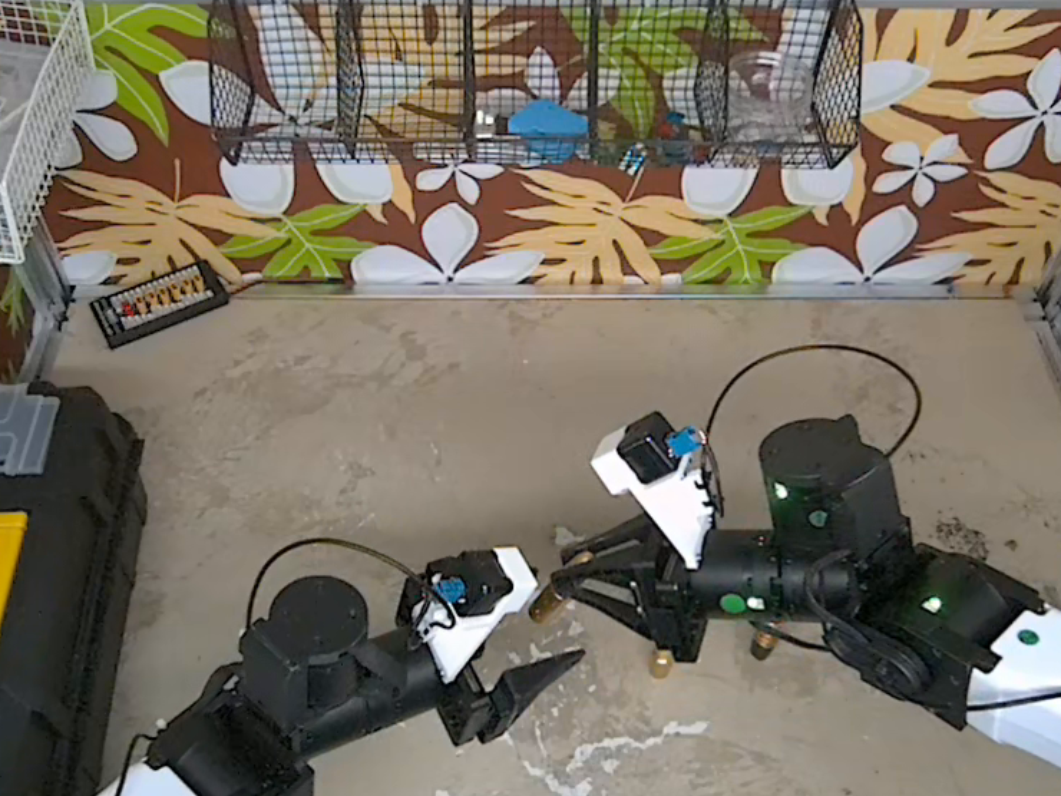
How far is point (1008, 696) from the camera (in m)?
0.523
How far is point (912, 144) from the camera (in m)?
1.110
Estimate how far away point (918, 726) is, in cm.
91.3
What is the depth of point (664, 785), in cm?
87.9
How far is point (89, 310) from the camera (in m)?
1.201
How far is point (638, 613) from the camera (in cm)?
67.3
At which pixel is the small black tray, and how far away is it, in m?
(181, 297), 1.207 m
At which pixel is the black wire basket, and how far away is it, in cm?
(514, 50), 98.5 cm
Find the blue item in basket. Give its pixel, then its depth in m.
(558, 131), 0.954 m
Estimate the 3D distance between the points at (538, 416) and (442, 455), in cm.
11.7
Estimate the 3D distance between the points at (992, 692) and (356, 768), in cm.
54.2
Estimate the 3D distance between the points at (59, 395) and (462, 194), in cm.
48.0
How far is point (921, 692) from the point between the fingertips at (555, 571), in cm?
24.6
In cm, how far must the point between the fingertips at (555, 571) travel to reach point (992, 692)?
28.3
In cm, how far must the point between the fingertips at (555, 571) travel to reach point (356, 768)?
30.5
